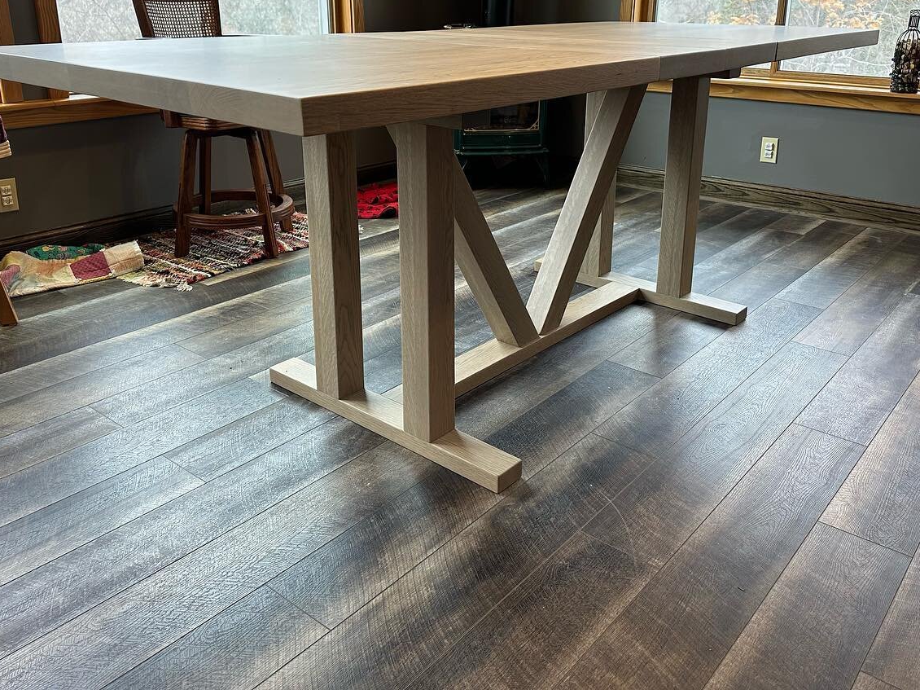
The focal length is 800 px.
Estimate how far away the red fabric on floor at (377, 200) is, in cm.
370.7
